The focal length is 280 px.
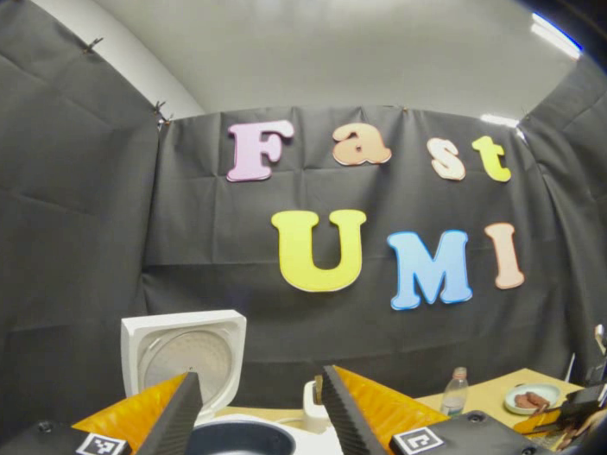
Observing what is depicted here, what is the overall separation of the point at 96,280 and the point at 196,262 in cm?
39.1

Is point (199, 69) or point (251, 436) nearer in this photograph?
point (251, 436)

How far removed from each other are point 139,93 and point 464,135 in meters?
1.611

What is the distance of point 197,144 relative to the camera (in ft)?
3.886

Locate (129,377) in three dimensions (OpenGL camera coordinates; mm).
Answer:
(-264, -267, -306)

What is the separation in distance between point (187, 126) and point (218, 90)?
1.818 meters

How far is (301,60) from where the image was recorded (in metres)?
2.209

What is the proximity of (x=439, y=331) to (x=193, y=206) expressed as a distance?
1.128 metres

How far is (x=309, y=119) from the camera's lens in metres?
1.227

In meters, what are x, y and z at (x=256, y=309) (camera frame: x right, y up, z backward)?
(-0.164, -0.331, -0.927)

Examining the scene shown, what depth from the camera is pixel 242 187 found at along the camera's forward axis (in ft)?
3.614

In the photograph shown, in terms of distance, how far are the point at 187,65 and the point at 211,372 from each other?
293.1 centimetres

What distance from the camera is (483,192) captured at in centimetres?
105.9

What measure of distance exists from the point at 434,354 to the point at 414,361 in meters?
0.090

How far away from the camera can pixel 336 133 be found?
117.9cm

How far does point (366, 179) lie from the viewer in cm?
109.3

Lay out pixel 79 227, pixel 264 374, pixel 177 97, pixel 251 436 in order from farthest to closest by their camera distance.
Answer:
1. pixel 177 97
2. pixel 264 374
3. pixel 79 227
4. pixel 251 436

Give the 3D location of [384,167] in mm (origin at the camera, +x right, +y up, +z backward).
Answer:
(346, 289, -1103)

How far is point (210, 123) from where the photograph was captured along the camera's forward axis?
4.056ft

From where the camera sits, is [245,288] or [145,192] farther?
[145,192]

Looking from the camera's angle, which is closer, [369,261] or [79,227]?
[79,227]

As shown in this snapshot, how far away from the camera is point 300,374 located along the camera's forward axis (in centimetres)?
85.8

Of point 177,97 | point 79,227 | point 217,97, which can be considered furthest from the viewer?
point 217,97
